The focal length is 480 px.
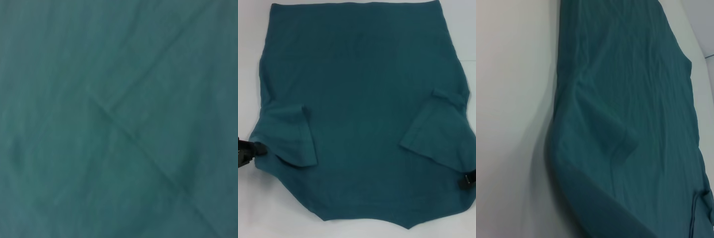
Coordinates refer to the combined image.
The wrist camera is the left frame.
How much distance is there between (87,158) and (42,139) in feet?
0.115

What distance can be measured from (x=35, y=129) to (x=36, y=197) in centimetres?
4.0

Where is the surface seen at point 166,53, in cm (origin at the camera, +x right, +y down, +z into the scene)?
(2.4, -3.3, 24.6)

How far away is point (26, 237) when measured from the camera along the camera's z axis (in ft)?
0.869

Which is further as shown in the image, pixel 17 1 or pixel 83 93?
pixel 17 1

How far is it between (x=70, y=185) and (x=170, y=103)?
0.071 meters

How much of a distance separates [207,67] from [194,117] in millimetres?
25

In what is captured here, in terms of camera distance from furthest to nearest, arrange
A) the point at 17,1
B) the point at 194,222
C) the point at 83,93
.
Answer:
1. the point at 17,1
2. the point at 83,93
3. the point at 194,222

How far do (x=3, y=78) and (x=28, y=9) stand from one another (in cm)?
4.6

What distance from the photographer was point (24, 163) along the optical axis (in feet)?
0.915

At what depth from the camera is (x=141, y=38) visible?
0.256 meters

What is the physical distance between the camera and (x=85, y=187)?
0.252 meters

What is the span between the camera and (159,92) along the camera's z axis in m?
0.243

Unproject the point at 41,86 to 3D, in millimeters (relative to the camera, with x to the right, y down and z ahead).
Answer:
(-46, -19, 286)

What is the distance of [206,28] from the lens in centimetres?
23.8

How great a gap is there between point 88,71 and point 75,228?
0.086m

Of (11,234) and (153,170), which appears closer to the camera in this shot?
(153,170)

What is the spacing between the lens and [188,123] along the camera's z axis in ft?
0.757

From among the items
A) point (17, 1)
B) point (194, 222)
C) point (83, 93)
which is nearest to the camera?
point (194, 222)

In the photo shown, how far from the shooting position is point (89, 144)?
0.257 meters

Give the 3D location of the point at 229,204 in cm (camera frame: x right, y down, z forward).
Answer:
(4.9, 3.8, 21.1)

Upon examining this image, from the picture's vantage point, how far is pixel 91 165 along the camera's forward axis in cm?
25.3

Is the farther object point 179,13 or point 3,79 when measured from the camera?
point 3,79
